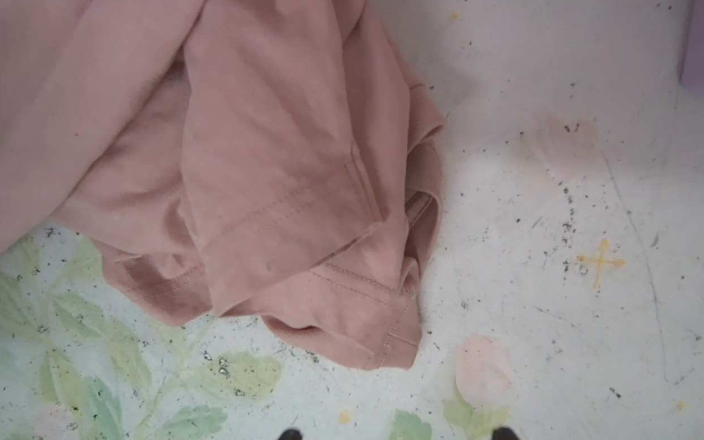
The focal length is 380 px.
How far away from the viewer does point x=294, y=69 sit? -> 14.5cm.
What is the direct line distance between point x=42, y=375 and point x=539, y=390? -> 30.9cm.
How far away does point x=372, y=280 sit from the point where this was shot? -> 17.4cm.
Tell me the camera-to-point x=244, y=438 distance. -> 24.5cm.
